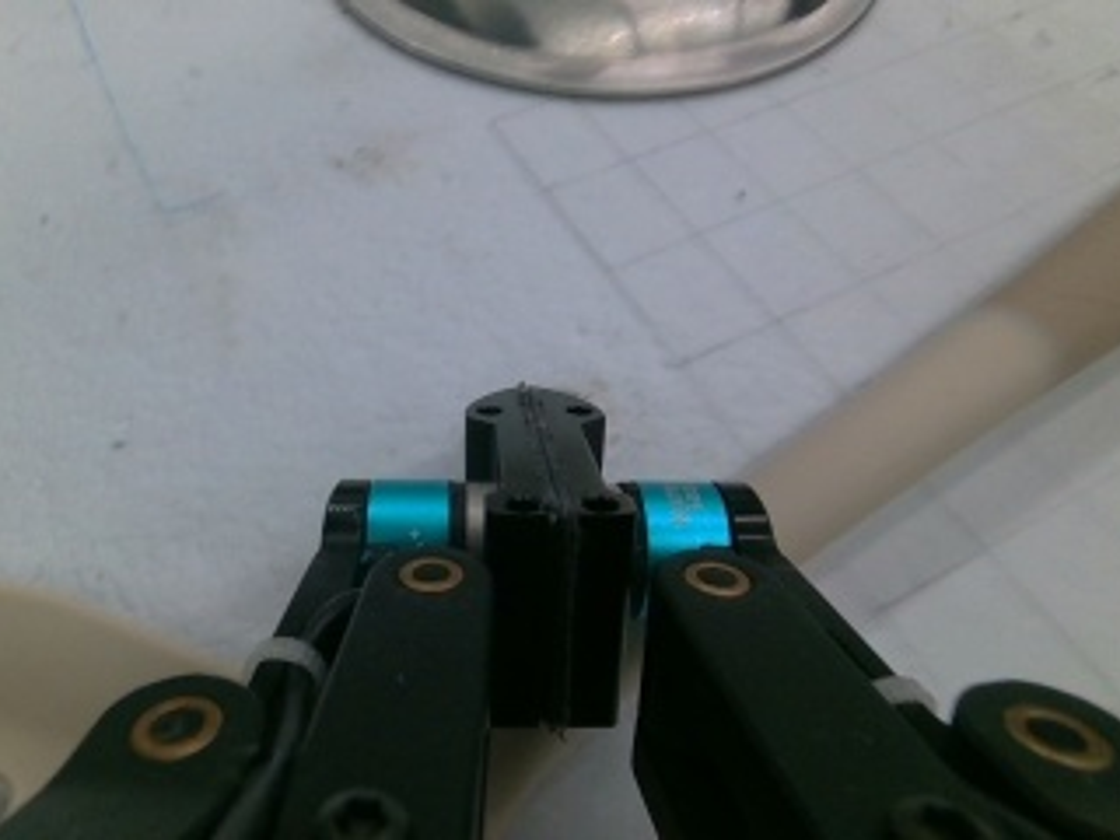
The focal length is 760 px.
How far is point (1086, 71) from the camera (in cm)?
16.9
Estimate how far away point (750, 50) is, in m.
0.170
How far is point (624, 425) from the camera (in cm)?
12.2
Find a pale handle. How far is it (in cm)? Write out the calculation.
Pixel: (974, 383)
Edge pixels: (966, 312), (1032, 403)
Span in pixels = √((1032 - 966)² + (403 - 312)²) = 112 px
Actual span ≈ 1.9 cm
Distance from the camera = focal length · actual span / span in pixels = 760 · 1.9 / 112 = 12.9 cm
